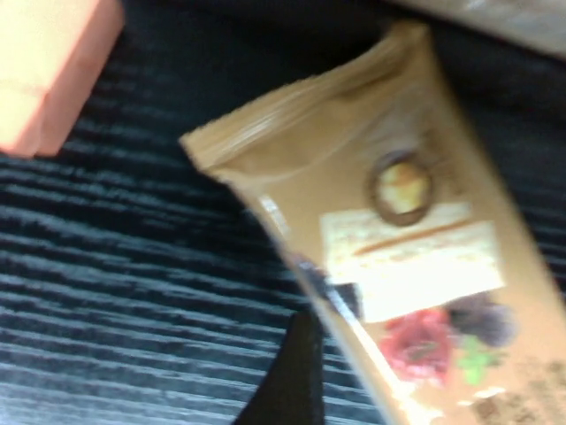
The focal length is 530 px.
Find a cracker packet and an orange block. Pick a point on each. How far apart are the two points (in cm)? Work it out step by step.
Cracker packet: at (358, 164), depth ≈ 11.9 cm
Orange block: at (56, 42), depth ≈ 8.6 cm
Offset across the image ≈ 5.6 cm
Depth offset = 11.9 - 8.6 = 3.3 cm
Total distance = √(offset across the image² + depth offset²) = √(5.6² + 3.3²) = 6.5 cm
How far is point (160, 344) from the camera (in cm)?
12.9
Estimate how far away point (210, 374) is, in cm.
13.2
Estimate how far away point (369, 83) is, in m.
0.119
